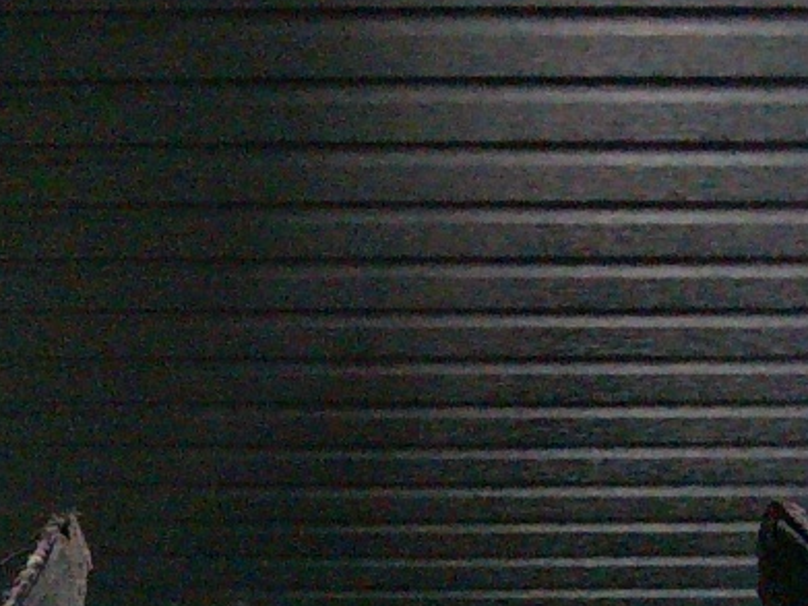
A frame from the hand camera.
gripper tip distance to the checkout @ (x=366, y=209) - 0.234 meters
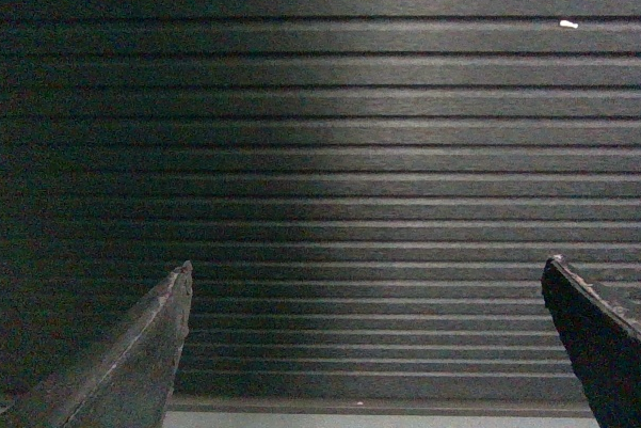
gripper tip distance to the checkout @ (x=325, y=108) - 0.228 meters
